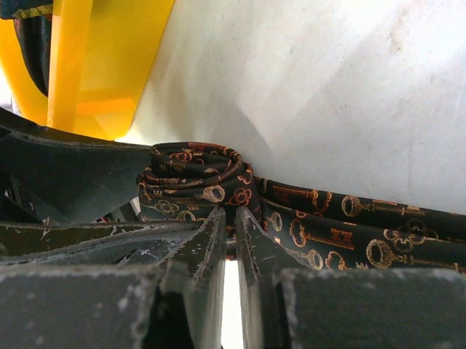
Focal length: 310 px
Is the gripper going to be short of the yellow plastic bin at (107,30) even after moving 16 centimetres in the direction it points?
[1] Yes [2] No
2
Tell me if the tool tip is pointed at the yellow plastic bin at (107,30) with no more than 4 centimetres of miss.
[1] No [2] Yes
1
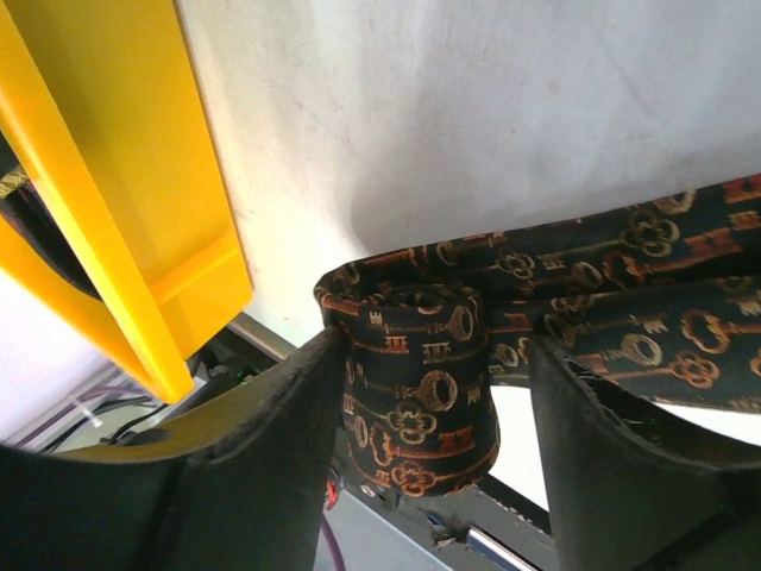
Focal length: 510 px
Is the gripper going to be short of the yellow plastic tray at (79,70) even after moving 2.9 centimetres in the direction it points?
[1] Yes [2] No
1
